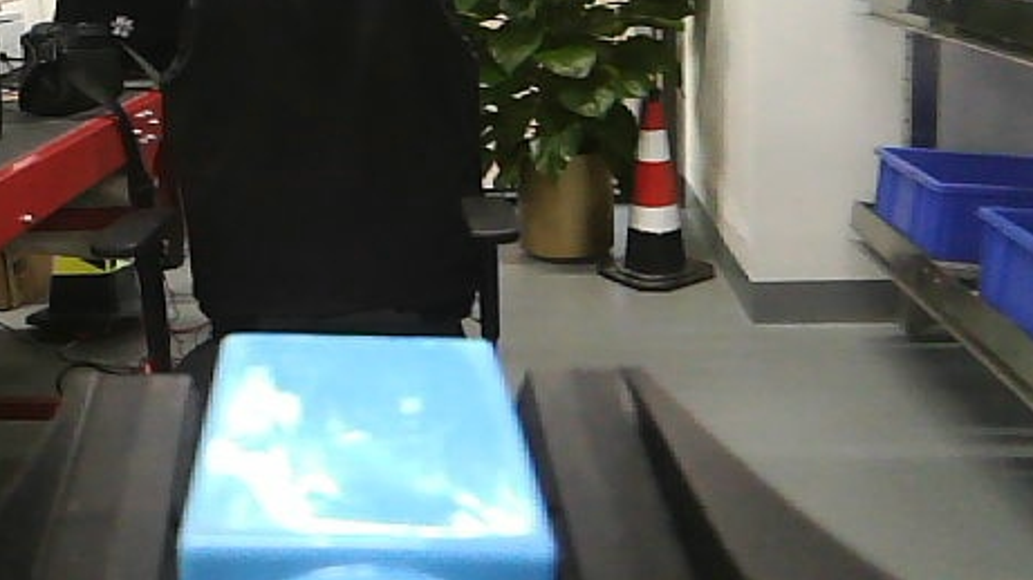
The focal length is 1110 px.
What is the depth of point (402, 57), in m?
1.896
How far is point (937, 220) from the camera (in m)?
2.198
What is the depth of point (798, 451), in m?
2.190
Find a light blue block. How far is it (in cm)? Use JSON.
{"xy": [370, 556], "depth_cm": 8.0}
